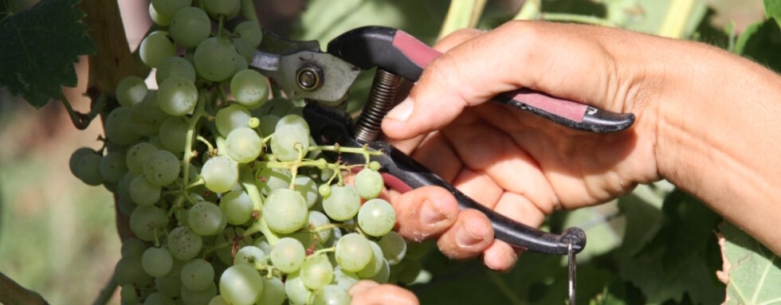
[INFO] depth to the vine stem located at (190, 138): 53.6cm
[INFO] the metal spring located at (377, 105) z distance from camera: 60.2cm
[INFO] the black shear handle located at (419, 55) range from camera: 58.5cm
